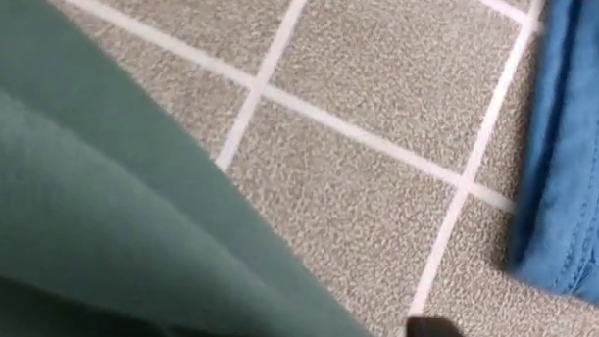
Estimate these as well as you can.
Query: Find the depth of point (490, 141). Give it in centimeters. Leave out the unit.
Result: 18.2
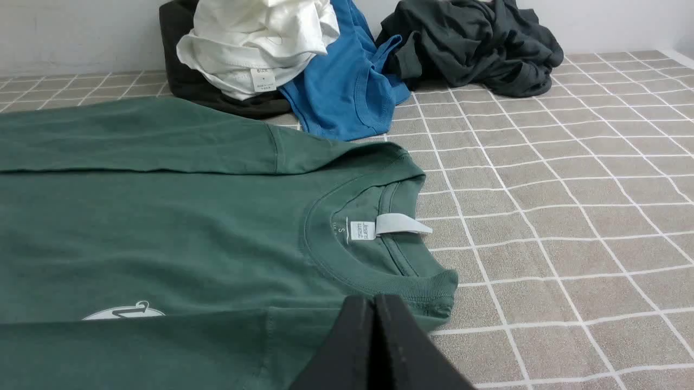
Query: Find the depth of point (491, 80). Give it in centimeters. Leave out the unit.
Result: 65.1
